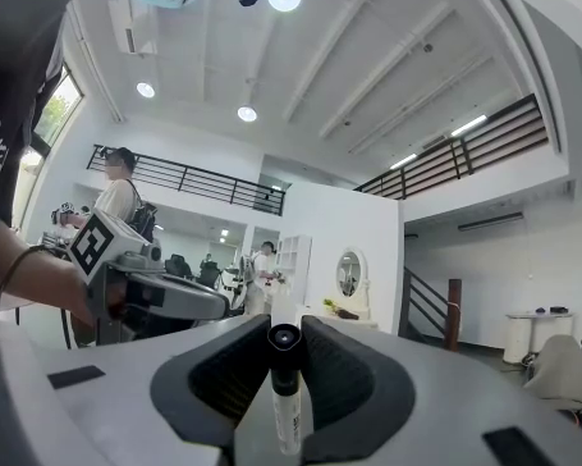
what is distance of point (314,114) to the camera
[centimeters] Tell me briefly. The depth is 588cm.
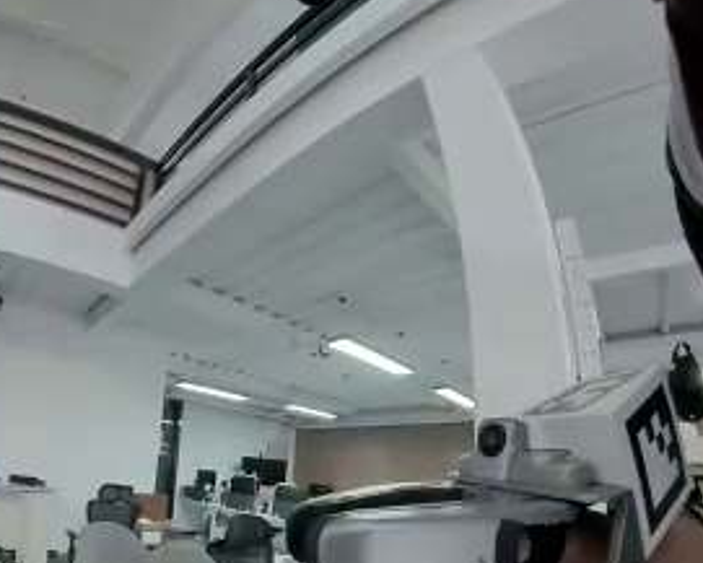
what is distance of point (501,172) to the camera
[centimeters] Tell me briefly. The depth is 116cm.
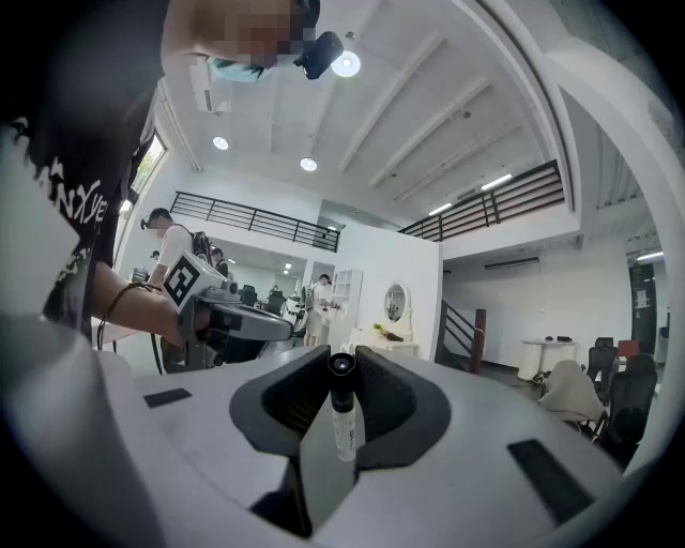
what is distance of point (450,345) to the camera
[centimeters] Tell me briefly. The depth is 366cm.
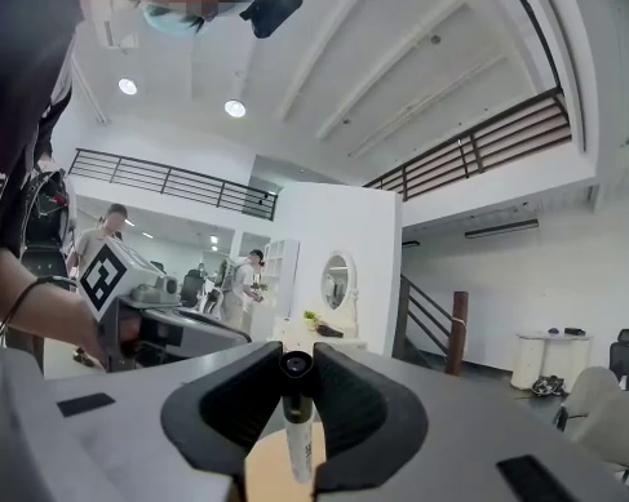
what is distance of point (326,129) to the camera
[centimeters] Tell me briefly. The depth is 578cm.
